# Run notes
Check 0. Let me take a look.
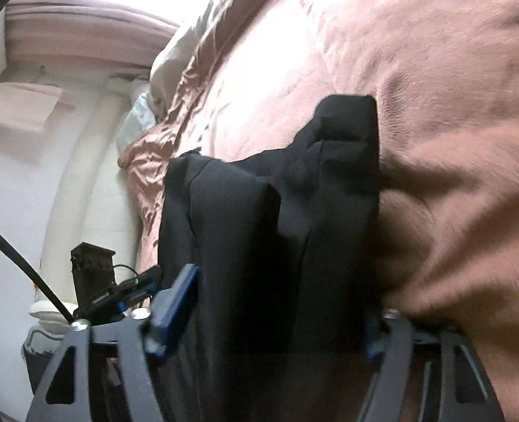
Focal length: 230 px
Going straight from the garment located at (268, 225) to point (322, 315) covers 0.044 m.
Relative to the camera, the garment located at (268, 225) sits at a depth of 0.098 m.
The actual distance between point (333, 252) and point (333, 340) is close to 0.037 m.
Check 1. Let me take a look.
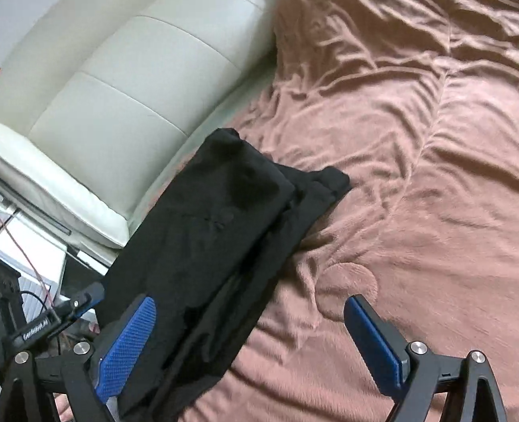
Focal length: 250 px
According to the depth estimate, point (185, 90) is 0.523 m from the camera.
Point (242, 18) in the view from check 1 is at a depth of 0.576 m.
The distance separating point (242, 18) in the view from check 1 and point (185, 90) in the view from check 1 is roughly 0.315 m.
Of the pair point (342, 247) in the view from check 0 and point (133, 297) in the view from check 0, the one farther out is point (133, 297) in the view from check 0.
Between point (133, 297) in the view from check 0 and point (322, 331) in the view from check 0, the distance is 0.214 m.
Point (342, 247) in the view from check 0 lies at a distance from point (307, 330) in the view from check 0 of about 0.038 m.
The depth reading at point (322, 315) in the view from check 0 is 0.086 m.
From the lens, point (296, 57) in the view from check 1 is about 0.516 m away.
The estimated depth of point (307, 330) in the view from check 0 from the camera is 0.088 m.
